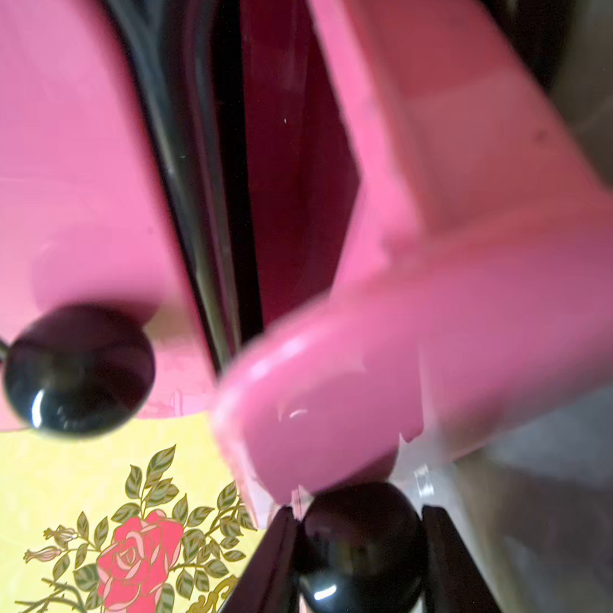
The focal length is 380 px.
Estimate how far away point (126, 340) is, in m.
0.096
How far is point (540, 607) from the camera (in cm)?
7.5
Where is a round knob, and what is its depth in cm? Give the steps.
Position in the image: (78, 370)
Opposite edges: (78, 306), (78, 434)
Span in the image = 434 - 306 = 128 px
Actual span ~ 2.9 cm
Distance from the camera = focal length * actual span / span in the image = 380 * 2.9 / 128 = 8.6 cm
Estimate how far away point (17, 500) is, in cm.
56.0
